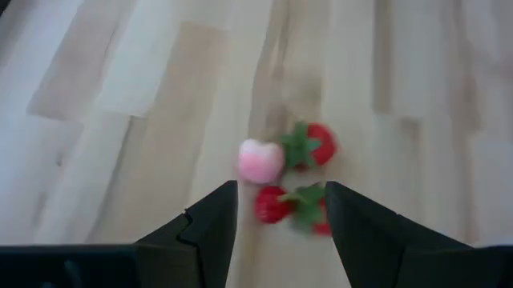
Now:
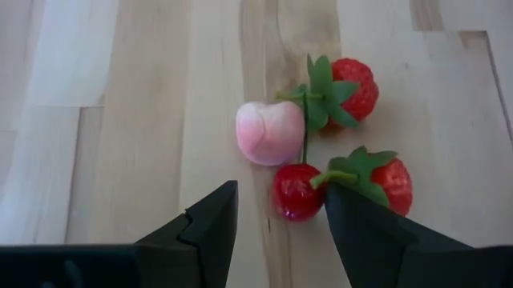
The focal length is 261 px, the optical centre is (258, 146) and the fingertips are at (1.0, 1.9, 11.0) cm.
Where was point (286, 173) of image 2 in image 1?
[267, 190]
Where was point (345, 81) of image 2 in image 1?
[315, 138]
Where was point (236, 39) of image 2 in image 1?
[249, 90]
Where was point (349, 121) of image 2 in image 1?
[313, 164]
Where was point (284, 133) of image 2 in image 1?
[270, 164]
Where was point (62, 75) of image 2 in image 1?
[123, 90]
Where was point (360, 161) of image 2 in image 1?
[312, 192]
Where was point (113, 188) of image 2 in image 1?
[142, 180]
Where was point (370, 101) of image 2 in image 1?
[329, 153]
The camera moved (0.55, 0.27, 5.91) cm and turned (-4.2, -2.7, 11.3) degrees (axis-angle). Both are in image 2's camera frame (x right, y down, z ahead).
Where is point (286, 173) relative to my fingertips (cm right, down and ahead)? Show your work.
Match in image 1: (267, 190)
Lens distortion: small
Without the rotation = (267, 190) rotated by (4.2, 2.7, -11.3) degrees = (286, 167)
Shift in y = 167 - 173 = -6 px, too small to triangulate
Depth by eye ≈ 11.4 cm
Right of the camera = (x - centre x) × depth / focal length = (286 - 258) × 11.4 / 261 = 1.2 cm
Down from the camera = (y - centre y) × depth / focal length = (173 - 146) × 11.4 / 261 = 1.2 cm
From the fingertips = (right, down, depth) - fingertips = (1.2, 1.2, 11.4) - (1.0, 1.9, 11.0) = (0.2, -0.7, 0.4) cm
Would the fingertips close on that exact spot? maybe
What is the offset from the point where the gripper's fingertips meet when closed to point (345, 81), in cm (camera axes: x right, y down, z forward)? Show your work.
Match in image 1: (315, 138)
Lens distortion: small
Without the rotation = (315, 138) rotated by (4.2, 2.7, -11.3) degrees = (324, 106)
Shift in y = 106 - 81 = 25 px
Pixels from centre = 106 - 146 = -40 px
Depth = (focal length × move down - pixels from centre × move ahead) / shift = (261 × 0.27 - (-40) × 5.91) / 25 = (70.47 - (-236.4)) / 25 = 306.87 / 25 = 12.3 cm
Right of the camera = (x - centre x) × depth / focal length = (345 - 258) × 12.3 / 261 = 4.1 cm
Down from the camera = (y - centre y) × depth / focal length = (81 - 146) × 12.3 / 261 = -3.1 cm
From the fingertips = (right, down, depth) - fingertips = (4.1, -3.1, 12.3) - (1.0, 1.9, 11.0) = (3.1, -5.0, 1.3) cm
Would the fingertips close on that exact spot? no
